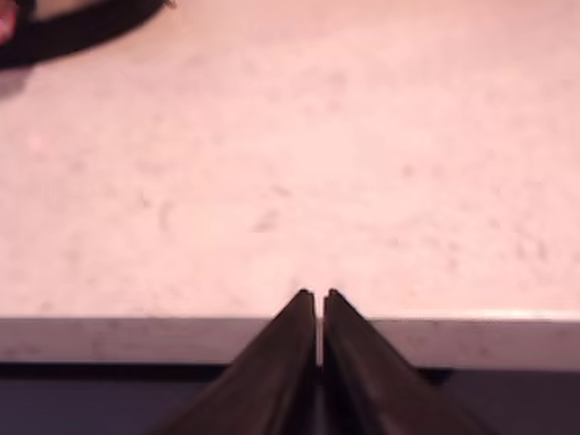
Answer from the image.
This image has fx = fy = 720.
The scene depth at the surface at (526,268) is 7.8 in.
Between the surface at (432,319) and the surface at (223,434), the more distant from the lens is the surface at (432,319).
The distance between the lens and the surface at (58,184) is 10.1 in.
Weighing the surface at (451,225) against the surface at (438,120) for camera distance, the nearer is the surface at (451,225).
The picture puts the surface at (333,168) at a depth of 9.8 in.
